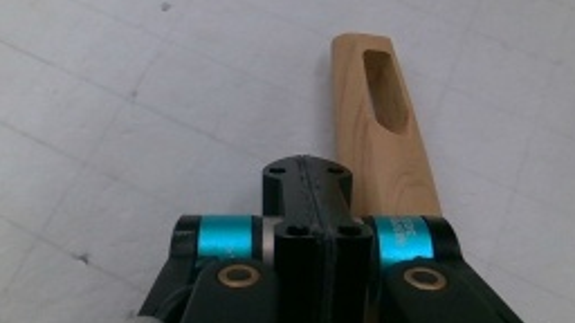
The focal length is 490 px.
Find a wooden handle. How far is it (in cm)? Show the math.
Location: (380, 144)
Endpoints: (336, 140), (414, 118)
Span in pixels = √((414 − 336)² + (140 − 118)²) = 81 px
Physical span ≈ 1.6 cm
Depth = focal length × physical span / span in pixels = 490 × 1.6 / 81 = 9.7 cm
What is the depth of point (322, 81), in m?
0.125
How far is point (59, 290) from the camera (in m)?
0.108
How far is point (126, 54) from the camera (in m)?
0.127
